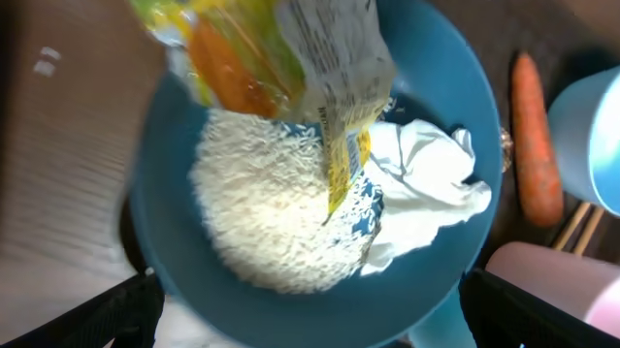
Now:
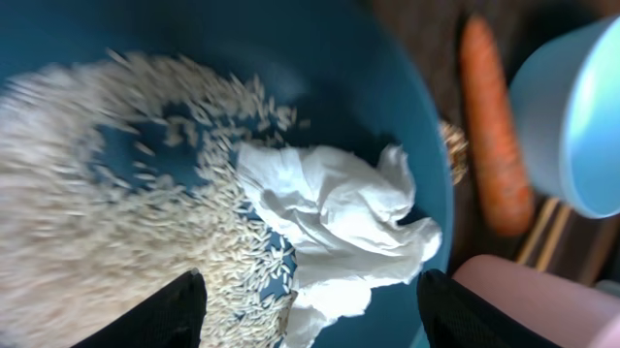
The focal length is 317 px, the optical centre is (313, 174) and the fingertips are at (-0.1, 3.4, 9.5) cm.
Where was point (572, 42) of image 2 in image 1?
[596, 80]
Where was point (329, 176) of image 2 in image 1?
[420, 140]
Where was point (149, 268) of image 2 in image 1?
[296, 184]
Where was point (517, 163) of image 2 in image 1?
[552, 164]
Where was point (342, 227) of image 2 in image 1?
[422, 180]
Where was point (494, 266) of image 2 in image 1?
[529, 247]
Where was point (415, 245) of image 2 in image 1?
[472, 197]
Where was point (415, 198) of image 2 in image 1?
[474, 168]
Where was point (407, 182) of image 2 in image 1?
[470, 152]
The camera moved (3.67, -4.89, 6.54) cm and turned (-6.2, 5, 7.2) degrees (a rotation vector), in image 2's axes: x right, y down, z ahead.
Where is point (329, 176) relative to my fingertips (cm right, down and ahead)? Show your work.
Match in image 1: (420, 140)
Lens distortion: small
With the camera's turn undone = (420, 140) rotated by (6.2, -5, -7.2) degrees = (385, 95)
Disparity in y = 95 − 176 = -81 px
Pixels from centre = 95 − 174 = -79 px
Depth = (focal length × move down − pixels from centre × move ahead) / disparity = (317 × (-4.89) − (-79) × 6.54) / (-81) = (-1550.13 − (-516.66)) / (-81) = -1033.47 / (-81) = 12.8 cm
Right of the camera = (x − centre x) × depth / focal length = (329 − 313) × 12.8 / 317 = 0.6 cm
Down from the camera = (y − centre y) × depth / focal length = (176 − 174) × 12.8 / 317 = 0.1 cm
From the fingertips = (right, down, depth) − fingertips = (0.6, 0.1, 12.8) − (-0.1, 3.4, 9.5) = (0.7, -3.3, 3.3) cm
Between the fingers? no
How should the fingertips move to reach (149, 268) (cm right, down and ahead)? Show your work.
Match in image 1: (296, 184)
Lens distortion: small
With the camera's turn undone = (296, 184) rotated by (6.2, -5, -7.2) degrees = (267, 153)
Disparity in x = 267 − 149 = 118 px
Pixels from centre = 267 − 313 = -46 px
Depth = (focal length × move right − pixels from centre × move ahead) / disparity = (317 × 3.67 − (-46) × 6.54) / 118 = (1163.39 − (-300.84)) / 118 = 1464.23 / 118 = 12.4 cm
Right of the camera = (x − centre x) × depth / focal length = (149 − 313) × 12.4 / 317 = -6.4 cm
Down from the camera = (y − centre y) × depth / focal length = (268 − 174) × 12.4 / 317 = 3.7 cm
From the fingertips = (right, down, depth) − fingertips = (-6.4, 3.7, 12.4) − (-0.1, 3.4, 9.5) = (-6.3, 0.3, 2.9) cm
Between the fingers? no
